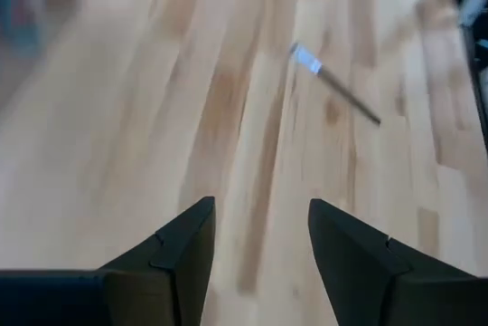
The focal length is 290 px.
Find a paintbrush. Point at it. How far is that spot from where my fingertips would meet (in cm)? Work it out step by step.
Where the fingertips would meet: at (264, 216), depth ≈ 11.0 cm
Paintbrush: at (302, 54), depth ≈ 38.7 cm
Forward = object depth - fingertip depth = 38.7 - 11.0 = 27.7 cm
Right of the fingertips ≈ 7.7 cm
Down from the fingertips ≈ -16.6 cm
Distance = √(forward² + right² + down²) = √(27.7² + 7.7² + (-16.6)²) = 33.2 cm
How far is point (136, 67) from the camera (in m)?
0.31
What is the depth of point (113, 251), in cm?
23.6
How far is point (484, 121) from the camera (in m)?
0.44
